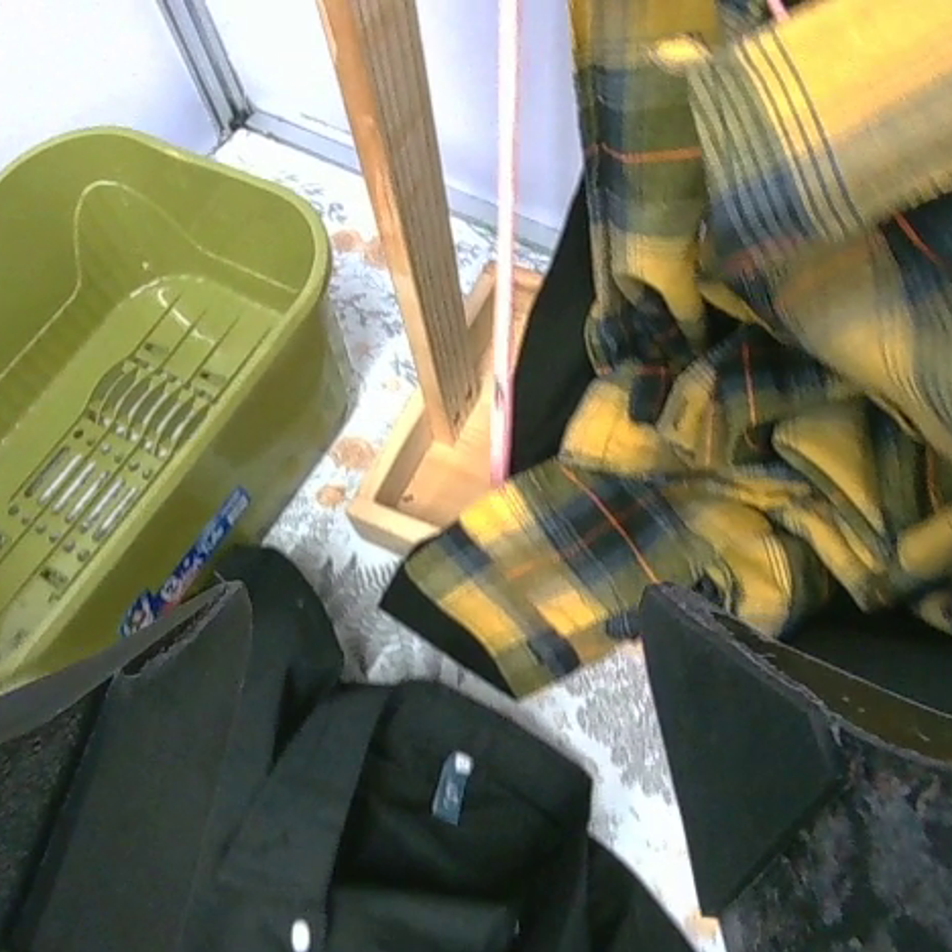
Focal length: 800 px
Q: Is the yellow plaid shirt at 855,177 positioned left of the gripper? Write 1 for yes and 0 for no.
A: 0
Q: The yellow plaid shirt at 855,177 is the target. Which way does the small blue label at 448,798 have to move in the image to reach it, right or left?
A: right
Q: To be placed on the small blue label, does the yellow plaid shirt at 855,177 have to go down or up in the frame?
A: down
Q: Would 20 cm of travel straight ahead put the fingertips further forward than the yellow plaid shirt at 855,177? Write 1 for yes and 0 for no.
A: 1
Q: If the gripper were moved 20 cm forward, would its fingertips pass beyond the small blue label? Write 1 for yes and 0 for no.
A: 1
